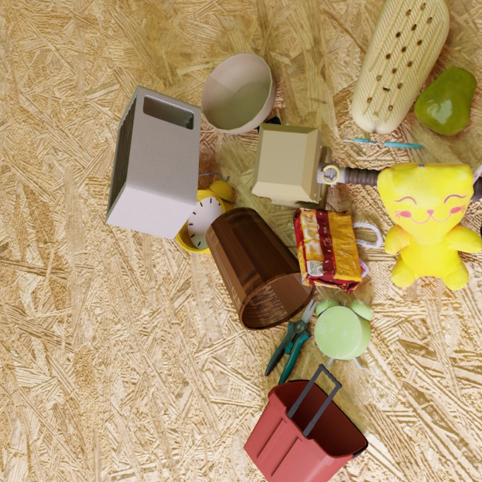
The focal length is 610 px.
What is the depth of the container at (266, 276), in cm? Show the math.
Edge pixels: (221, 214), (285, 322)
True size across the view ≈ 20.2 cm
Apparent size = sqrt((285 - 221)^2 + (322 - 214)^2) = 126 px
Depth = focal length * true size / apparent size = 610 * 20.2 / 126 = 97.8 cm
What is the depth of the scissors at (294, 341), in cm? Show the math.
Edge pixels: (315, 307), (279, 379)
True size across the view ≈ 13.0 cm
Apparent size = sqrt((315 - 279)^2 + (379 - 307)^2) = 80 px
Depth = focal length * true size / apparent size = 610 * 13.0 / 80 = 99.1 cm
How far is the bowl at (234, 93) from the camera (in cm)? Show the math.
Edge pixels: (238, 53), (238, 134)
True size across the view ≈ 14.7 cm
Apparent size = 134 - 53 = 81 px
Depth = focal length * true size / apparent size = 610 * 14.7 / 81 = 110.7 cm
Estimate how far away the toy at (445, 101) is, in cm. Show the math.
Edge pixels: (449, 67), (449, 136)
True size across the view ≈ 10.6 cm
Apparent size = 136 - 67 = 69 px
Depth = focal length * true size / apparent size = 610 * 10.6 / 69 = 93.7 cm
